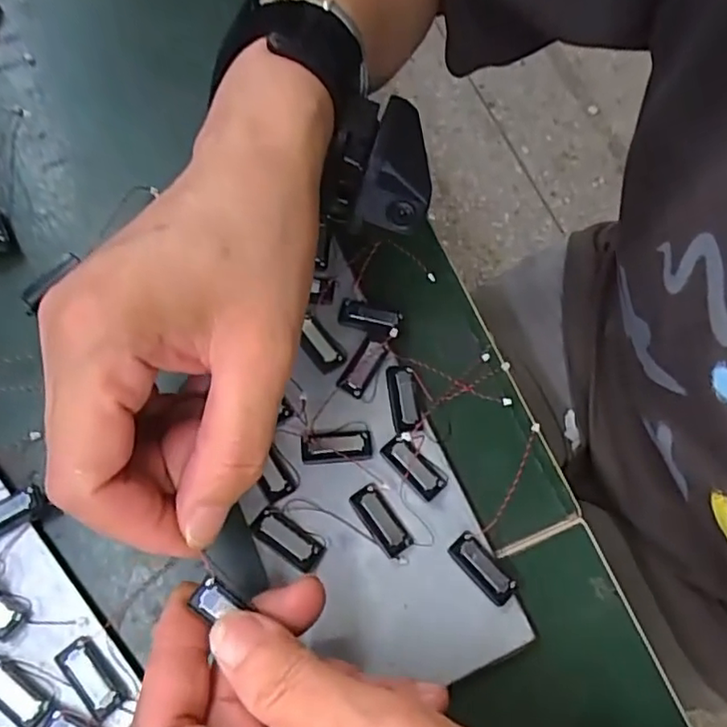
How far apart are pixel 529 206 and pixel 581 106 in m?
0.277

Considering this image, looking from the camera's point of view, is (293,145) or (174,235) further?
(293,145)

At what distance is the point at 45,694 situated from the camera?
0.709 feet

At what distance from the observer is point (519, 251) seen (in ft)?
3.758

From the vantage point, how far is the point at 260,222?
7.26 inches

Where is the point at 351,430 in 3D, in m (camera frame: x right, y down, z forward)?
(-0.005, 0.027, 0.253)

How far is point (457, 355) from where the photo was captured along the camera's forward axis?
0.272m

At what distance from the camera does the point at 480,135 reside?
1.234m

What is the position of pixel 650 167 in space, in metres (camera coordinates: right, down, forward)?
(0.140, -0.096, 0.308)

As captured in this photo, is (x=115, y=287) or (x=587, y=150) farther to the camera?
(x=587, y=150)

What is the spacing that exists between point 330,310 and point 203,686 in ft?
0.487

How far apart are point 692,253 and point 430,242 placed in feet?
0.374

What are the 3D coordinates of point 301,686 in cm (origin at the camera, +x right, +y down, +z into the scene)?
(-1.6, 8.4, 16.4)

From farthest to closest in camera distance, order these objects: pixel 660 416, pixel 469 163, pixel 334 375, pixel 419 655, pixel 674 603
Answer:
pixel 469 163 > pixel 674 603 > pixel 660 416 > pixel 334 375 > pixel 419 655

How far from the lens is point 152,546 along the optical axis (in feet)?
0.589

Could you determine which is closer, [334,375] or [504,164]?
[334,375]

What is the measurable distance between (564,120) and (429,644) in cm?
128.1

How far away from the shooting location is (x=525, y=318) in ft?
1.459

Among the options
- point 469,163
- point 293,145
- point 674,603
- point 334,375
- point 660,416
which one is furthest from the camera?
point 469,163

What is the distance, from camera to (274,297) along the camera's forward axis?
0.599ft

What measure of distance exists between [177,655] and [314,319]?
5.41 inches

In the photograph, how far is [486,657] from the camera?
228 millimetres

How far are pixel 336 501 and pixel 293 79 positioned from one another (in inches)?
6.00
